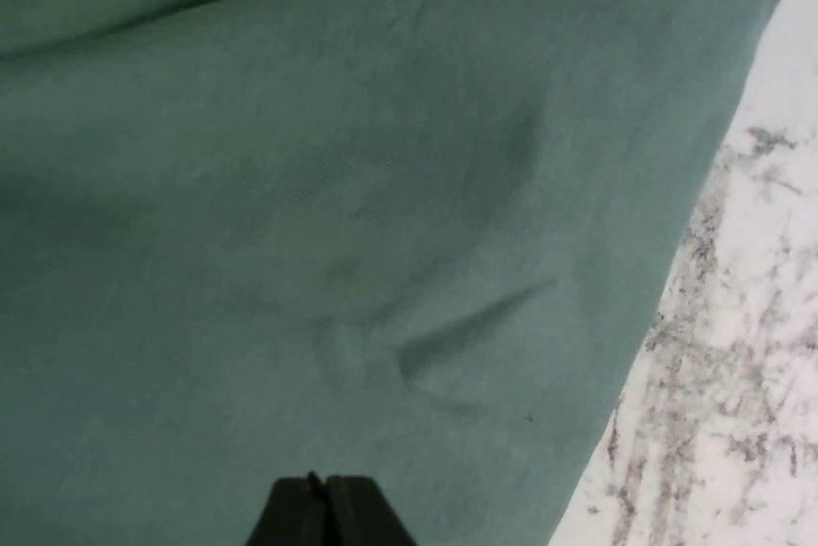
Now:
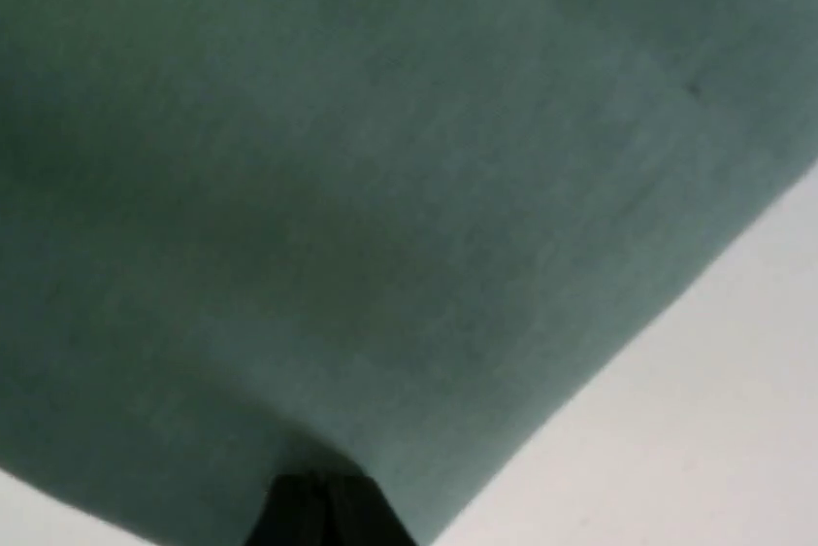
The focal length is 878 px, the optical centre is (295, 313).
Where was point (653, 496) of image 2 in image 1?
out of view
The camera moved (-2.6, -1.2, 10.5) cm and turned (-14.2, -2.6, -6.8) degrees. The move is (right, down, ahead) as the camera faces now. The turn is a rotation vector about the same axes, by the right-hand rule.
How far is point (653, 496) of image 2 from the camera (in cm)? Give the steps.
Same point in image 1: out of view, so can't triangulate
Estimated depth ~ 14.3 cm
